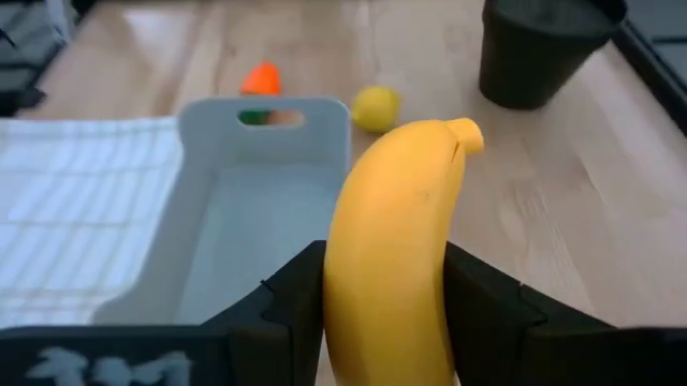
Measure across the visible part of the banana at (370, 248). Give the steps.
Actual span ≈ 2.6 cm
Edges: (328, 243), (444, 257)
Apparent span = √((444 − 328)² + (257 − 243)²) = 117 px
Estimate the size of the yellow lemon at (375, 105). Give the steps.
Actual span ≈ 4.4 cm
Edges: (370, 131), (380, 86)
Apparent span = √((380 − 370)² + (131 − 86)²) = 46 px
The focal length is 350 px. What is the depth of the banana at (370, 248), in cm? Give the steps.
Depth = focal length × actual span / apparent span = 350 × 2.6 / 117 = 7.8 cm
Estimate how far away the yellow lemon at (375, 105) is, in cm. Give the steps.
Depth = focal length × actual span / apparent span = 350 × 4.4 / 46 = 33.5 cm
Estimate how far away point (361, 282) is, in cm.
7.2
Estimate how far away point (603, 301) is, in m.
0.252
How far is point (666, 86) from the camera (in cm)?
36.8
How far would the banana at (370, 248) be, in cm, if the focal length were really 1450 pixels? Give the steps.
Depth = focal length × actual span / apparent span = 1450 × 2.6 / 117 = 32.2 cm
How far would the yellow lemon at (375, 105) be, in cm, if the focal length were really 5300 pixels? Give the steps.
Depth = focal length × actual span / apparent span = 5300 × 4.4 / 46 = 507.0 cm
